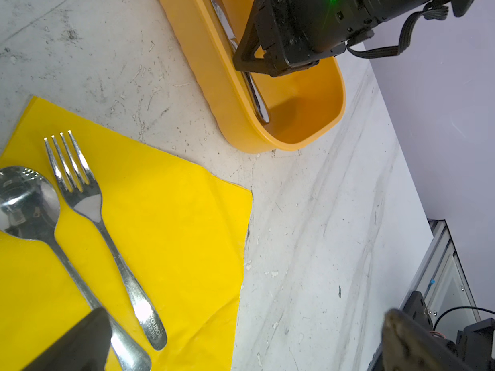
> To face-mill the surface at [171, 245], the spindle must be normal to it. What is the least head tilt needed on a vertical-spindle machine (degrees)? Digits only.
0
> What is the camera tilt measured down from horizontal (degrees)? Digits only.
52
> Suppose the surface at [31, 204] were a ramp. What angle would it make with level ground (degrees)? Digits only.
18
